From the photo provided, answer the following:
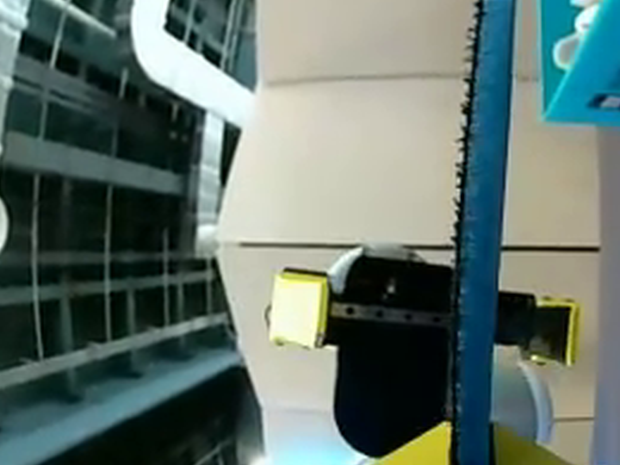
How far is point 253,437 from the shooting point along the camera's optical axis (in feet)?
26.63

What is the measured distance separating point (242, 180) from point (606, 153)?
4.590 ft

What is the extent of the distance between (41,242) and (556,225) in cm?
524.8

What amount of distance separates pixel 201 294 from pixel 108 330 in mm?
2013

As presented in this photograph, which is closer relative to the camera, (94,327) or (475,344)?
(475,344)

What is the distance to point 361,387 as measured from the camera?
26.1 centimetres

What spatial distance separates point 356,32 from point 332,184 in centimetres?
66.5

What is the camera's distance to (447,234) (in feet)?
5.25

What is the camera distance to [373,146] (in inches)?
72.09

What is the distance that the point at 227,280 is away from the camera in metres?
1.85

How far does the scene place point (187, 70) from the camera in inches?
231.55

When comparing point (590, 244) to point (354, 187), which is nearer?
point (590, 244)

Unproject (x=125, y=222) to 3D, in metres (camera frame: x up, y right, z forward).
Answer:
(0.127, -2.463, 6.296)

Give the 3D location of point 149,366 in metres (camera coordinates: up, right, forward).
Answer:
(-1.829, -2.410, 6.817)

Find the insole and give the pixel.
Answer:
(487, 253)

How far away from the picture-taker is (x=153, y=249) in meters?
6.91

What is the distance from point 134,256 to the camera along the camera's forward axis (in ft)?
21.50

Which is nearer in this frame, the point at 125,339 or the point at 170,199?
the point at 125,339
